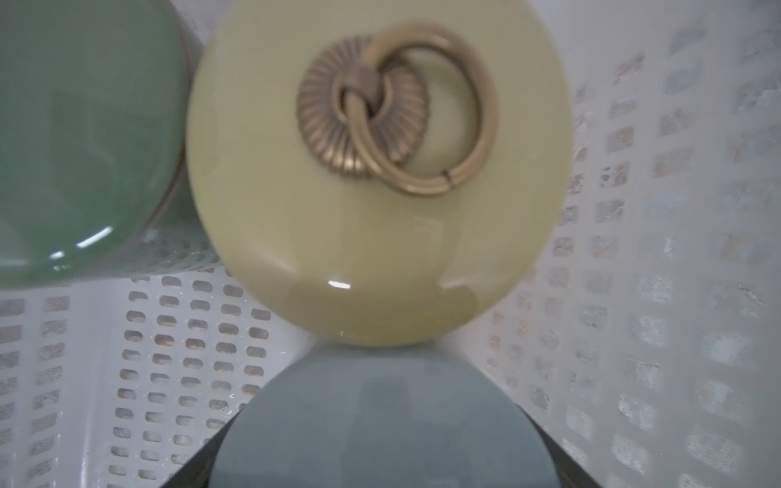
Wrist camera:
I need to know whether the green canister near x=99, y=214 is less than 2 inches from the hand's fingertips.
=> No.
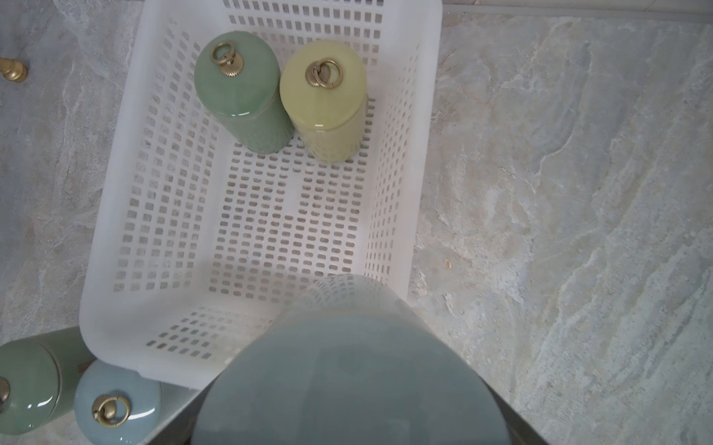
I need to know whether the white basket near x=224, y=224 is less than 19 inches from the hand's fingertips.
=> Yes.
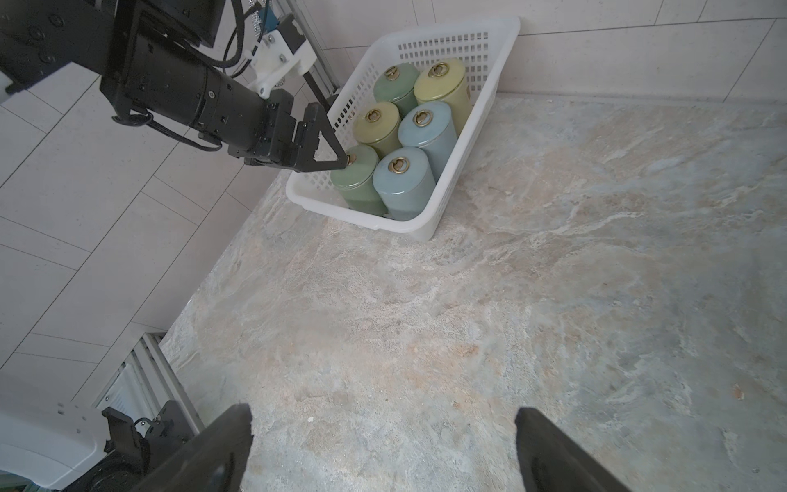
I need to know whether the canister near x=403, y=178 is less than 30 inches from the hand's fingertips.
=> Yes.
